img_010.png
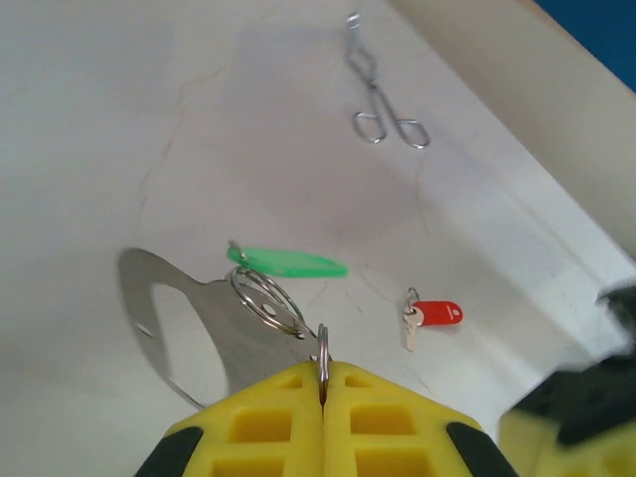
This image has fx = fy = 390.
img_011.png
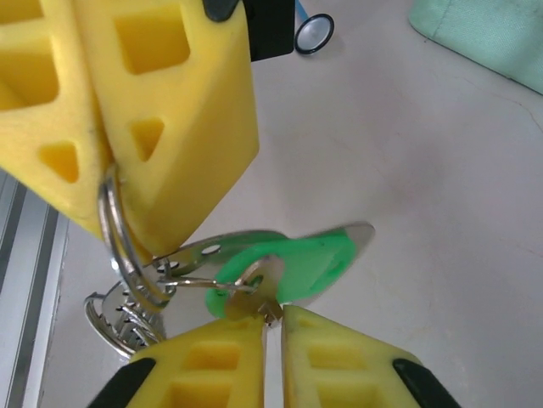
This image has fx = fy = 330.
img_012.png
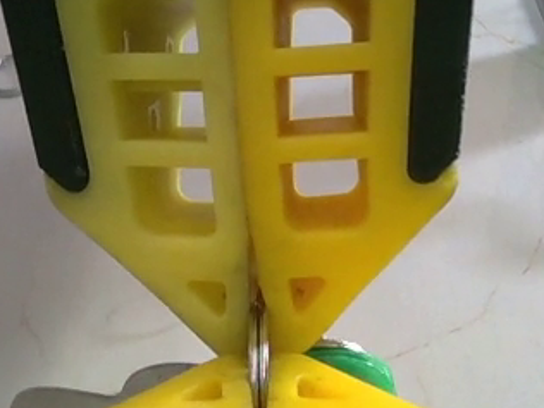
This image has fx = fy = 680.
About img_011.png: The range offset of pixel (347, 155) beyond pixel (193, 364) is 21.7 centimetres.
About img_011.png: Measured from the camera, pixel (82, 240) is 24.7 centimetres away.
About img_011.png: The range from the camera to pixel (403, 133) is 29.7 centimetres.
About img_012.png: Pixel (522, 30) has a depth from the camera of 40.7 centimetres.
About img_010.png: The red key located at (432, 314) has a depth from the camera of 33.6 centimetres.
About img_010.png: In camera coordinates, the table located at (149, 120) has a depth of 33.8 centimetres.
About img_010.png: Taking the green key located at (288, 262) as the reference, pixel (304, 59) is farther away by 17.1 centimetres.
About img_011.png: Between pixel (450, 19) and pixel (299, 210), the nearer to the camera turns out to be pixel (299, 210).
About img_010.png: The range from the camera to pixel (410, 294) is 34.7 centimetres.
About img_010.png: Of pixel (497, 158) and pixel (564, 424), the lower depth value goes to pixel (564, 424).
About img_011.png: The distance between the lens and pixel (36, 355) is 20.9 centimetres.
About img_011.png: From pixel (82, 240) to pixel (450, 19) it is 39.3 centimetres.
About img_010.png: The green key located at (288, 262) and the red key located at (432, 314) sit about 13.2 centimetres from each other.
